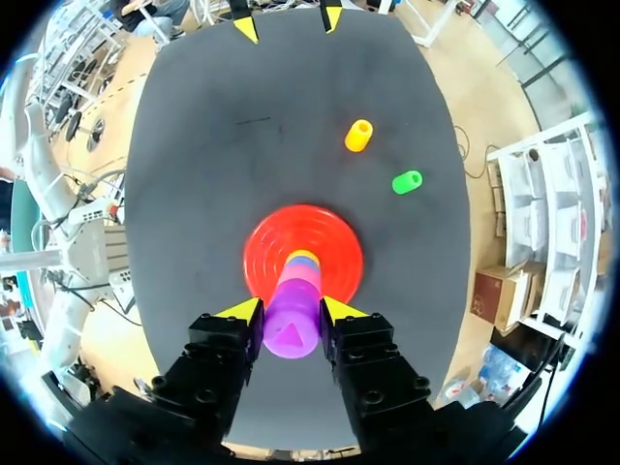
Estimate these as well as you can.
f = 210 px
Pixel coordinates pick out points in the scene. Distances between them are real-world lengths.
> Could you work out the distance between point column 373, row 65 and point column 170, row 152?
roughly 16.3 inches
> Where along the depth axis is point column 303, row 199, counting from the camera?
roughly 11.5 inches
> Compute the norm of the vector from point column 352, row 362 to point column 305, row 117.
roughly 12.5 inches
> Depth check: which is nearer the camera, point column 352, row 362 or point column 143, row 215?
point column 352, row 362
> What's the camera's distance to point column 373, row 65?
roughly 10.9 inches
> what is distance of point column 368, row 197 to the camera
roughly 11.2 inches
